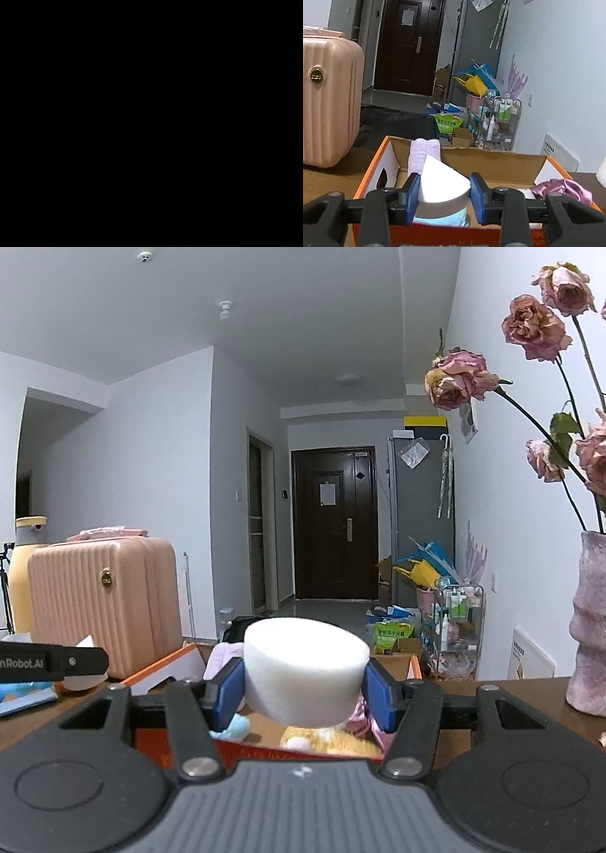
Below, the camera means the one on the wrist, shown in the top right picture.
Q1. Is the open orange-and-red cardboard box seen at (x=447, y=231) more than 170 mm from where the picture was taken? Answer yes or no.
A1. Yes

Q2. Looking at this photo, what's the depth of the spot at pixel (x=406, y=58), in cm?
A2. Roughly 452.3 cm from the viewpoint.

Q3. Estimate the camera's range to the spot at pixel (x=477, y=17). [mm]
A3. That's 2726 mm.

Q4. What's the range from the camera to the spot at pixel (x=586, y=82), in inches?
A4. About 43.8 in from the camera.

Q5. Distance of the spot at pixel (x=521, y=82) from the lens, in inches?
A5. Approximately 80.2 in.

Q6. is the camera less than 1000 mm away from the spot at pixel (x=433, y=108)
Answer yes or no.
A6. No

